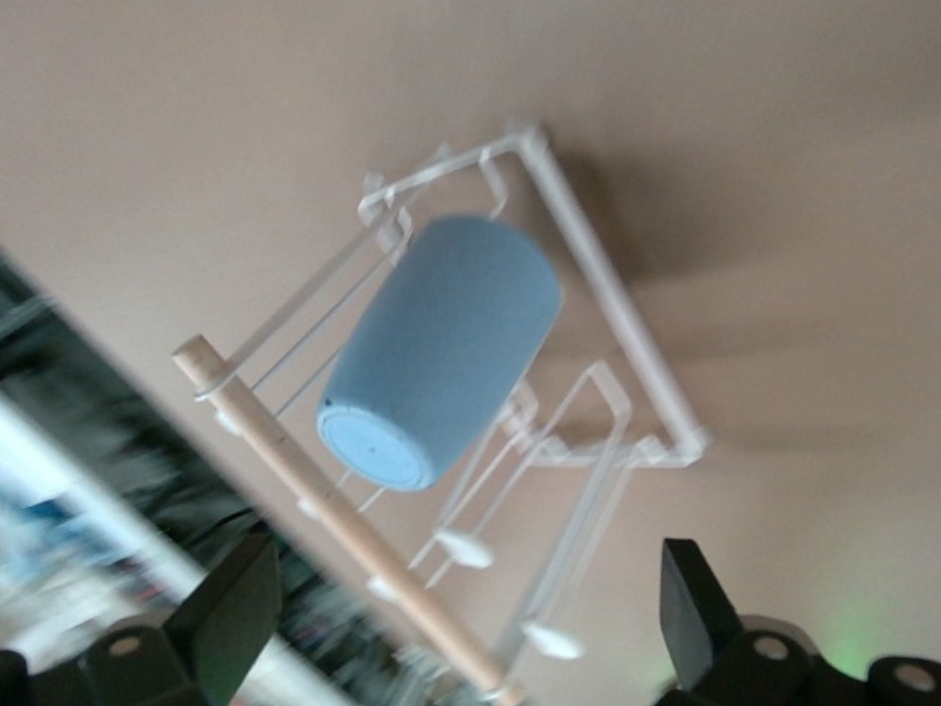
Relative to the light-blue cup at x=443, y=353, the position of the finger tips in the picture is lower.
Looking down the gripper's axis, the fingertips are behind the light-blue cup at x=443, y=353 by 7.7 cm.
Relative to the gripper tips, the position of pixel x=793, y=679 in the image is lower.
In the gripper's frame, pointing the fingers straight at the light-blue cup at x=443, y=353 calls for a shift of 1.4 cm to the left and 4.8 cm up.
